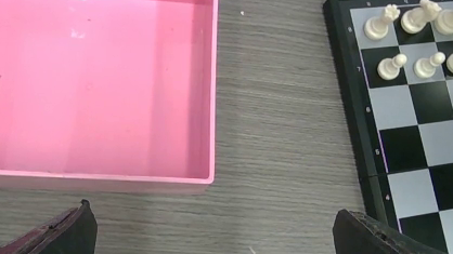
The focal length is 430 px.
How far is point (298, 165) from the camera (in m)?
0.309
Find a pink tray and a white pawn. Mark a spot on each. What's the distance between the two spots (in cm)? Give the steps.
Pink tray: at (53, 65), depth ~ 29.7 cm
White pawn: at (426, 65), depth ~ 31.4 cm
Gap in the image plane ~ 27.0 cm
Depth gap = 31.4 - 29.7 = 1.7 cm
Total distance = sqrt(gap in the image plane**2 + depth gap**2) = sqrt(27.0**2 + 1.7**2) = 27.1 cm
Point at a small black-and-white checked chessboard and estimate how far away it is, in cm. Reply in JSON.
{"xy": [436, 139], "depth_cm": 30.9}
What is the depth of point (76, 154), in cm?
28.9
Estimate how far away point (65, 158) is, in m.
0.287
